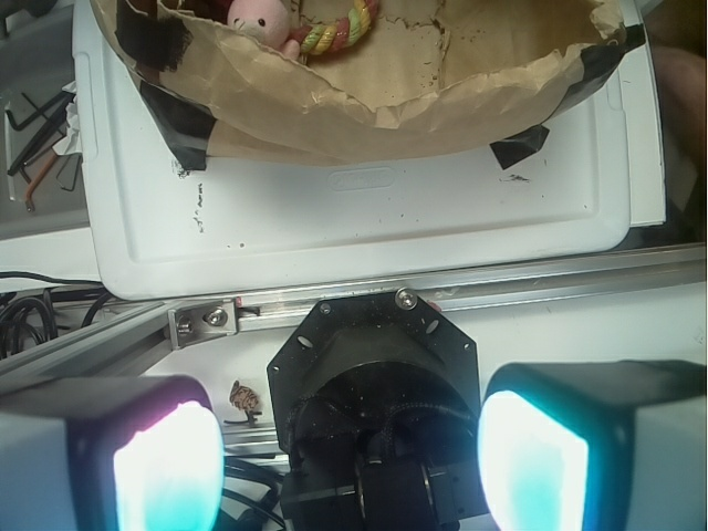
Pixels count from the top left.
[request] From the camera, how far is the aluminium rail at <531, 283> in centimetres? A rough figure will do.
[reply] Close to 27 cm.
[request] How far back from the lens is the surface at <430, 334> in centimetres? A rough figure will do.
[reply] About 24 cm from the camera.
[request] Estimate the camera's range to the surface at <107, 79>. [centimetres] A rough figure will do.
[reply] 26 cm.
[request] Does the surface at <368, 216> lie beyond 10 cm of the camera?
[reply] yes
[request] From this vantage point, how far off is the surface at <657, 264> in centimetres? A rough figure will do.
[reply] I'd estimate 27 cm.
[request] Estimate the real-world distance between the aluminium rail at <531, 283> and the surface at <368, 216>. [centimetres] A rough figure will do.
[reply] It's about 13 cm.
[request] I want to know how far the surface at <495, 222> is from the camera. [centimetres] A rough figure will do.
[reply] 27 cm, roughly.
